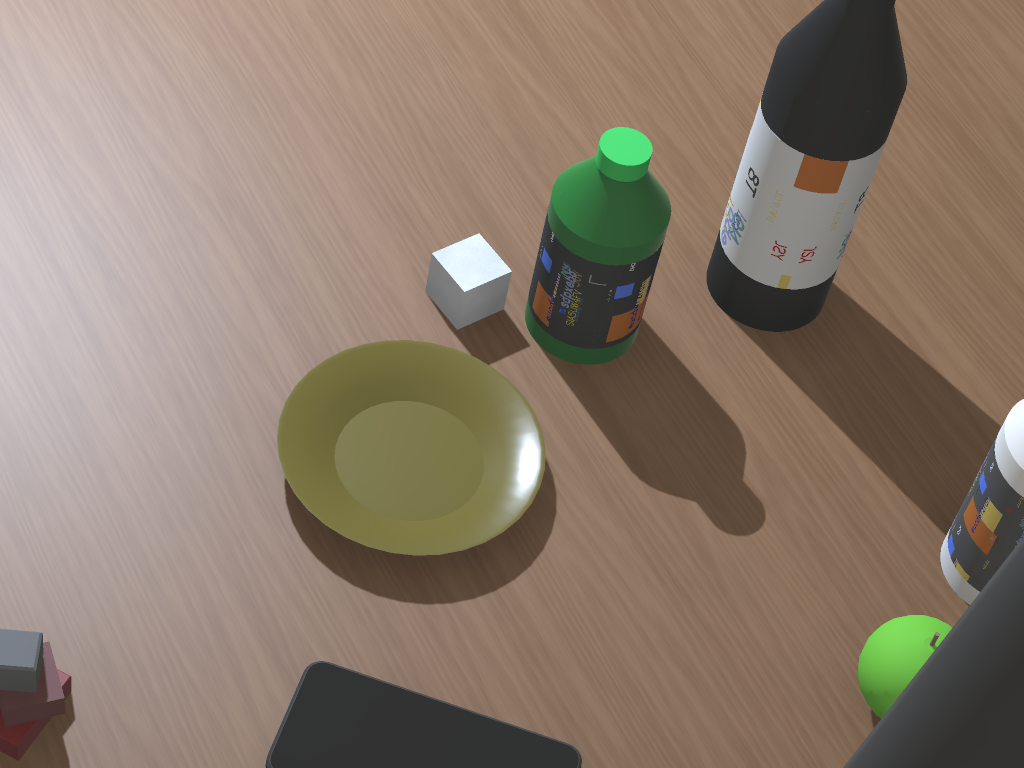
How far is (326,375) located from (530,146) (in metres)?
0.25

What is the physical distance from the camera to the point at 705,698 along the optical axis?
1.21m

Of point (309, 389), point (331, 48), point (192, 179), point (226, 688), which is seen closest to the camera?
point (226, 688)

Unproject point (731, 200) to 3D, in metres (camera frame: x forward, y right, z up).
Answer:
(1.346, 0.132, 0.110)

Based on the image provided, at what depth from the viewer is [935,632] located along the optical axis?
118.8 cm

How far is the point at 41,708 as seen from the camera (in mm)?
1119

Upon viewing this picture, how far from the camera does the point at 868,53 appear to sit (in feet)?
4.02

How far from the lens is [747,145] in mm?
1315

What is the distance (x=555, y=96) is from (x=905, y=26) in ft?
0.90

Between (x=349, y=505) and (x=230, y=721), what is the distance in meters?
0.15

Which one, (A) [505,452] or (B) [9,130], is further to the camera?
(B) [9,130]

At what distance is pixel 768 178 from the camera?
1.30m

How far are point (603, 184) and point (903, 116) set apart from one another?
0.35 m

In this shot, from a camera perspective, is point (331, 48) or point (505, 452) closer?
point (505, 452)

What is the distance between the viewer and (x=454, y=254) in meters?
1.34

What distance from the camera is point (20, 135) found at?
139.6cm

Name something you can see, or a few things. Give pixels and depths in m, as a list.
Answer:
- plate (411, 447): 1.282 m
- bottle (598, 252): 1.269 m

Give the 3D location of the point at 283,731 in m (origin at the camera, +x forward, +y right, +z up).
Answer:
(1.150, -0.117, -0.178)
